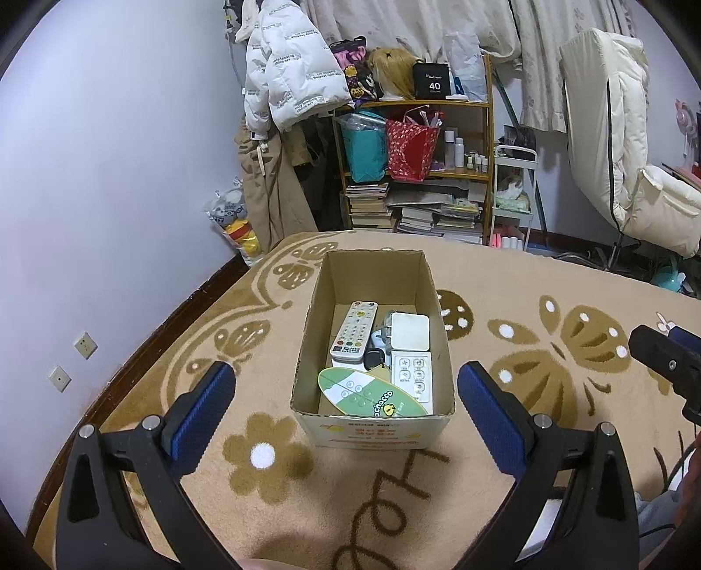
Along the camera's viewing axis, the surface at (267, 458) is 26.7 centimetres out.
In terms of distance to the camera, between the surface at (490, 458) and the surface at (253, 232) the larger belongs to the surface at (253, 232).
The surface at (443, 244) and the surface at (365, 367) are 38.7 centimetres apart.
The photo places the surface at (443, 244) at a depth of 59.1 centimetres.
The surface at (365, 367) appears at a camera distance of 32.3 centimetres.
